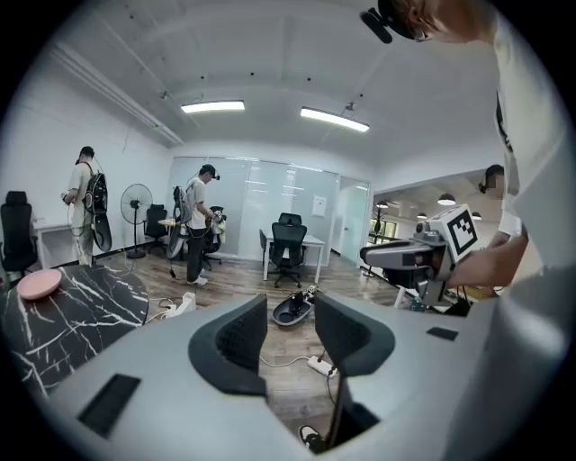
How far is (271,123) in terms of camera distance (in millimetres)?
2814

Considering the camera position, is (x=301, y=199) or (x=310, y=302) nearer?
(x=310, y=302)

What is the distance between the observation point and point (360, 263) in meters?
3.399

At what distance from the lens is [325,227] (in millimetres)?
3173

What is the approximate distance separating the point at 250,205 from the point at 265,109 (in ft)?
7.412

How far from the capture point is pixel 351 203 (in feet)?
11.639

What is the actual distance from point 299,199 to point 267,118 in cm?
219.5

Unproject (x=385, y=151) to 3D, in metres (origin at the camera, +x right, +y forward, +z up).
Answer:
(2.516, 2.816, 2.046)

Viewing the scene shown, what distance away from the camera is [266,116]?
2.737 meters

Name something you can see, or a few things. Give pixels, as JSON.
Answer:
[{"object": "table", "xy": [73, 316]}, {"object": "fan", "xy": [136, 217]}]

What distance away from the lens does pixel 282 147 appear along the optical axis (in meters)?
2.914

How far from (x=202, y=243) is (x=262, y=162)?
2.214 metres

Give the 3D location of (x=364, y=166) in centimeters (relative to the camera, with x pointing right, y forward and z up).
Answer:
(201.9, 315.5, 170.6)

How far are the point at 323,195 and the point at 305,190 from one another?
1.476ft

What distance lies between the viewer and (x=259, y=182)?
293.0cm

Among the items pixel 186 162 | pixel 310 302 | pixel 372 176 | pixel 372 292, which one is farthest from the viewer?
pixel 372 176

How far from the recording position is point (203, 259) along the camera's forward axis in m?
2.313

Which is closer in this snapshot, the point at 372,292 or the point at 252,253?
the point at 372,292
